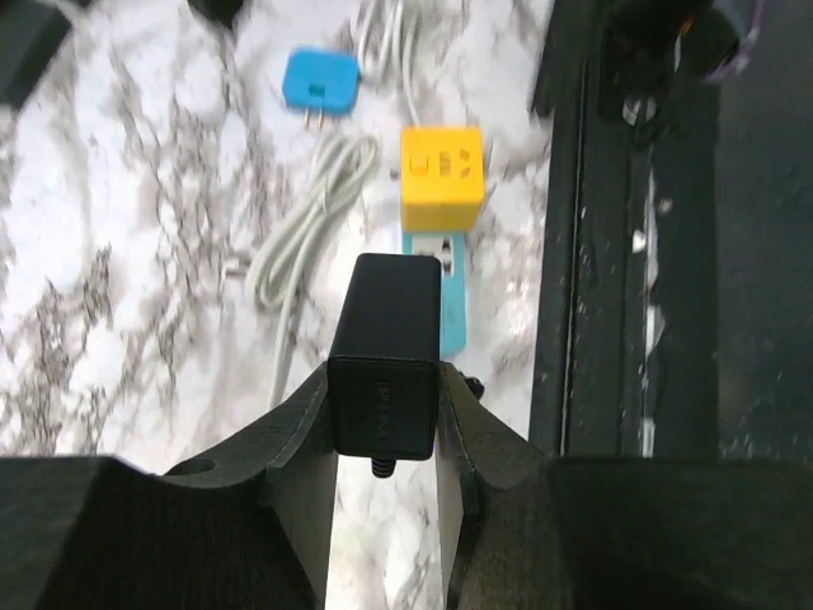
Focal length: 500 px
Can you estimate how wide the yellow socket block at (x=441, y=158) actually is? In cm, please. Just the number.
5.9
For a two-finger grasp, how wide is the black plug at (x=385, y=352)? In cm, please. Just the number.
2.6
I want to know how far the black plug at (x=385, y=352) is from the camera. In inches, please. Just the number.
4.7
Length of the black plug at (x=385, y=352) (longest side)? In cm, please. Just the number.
6.5
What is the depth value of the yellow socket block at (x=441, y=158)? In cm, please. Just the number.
35.5
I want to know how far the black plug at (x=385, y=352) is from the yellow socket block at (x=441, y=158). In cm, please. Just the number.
26.7
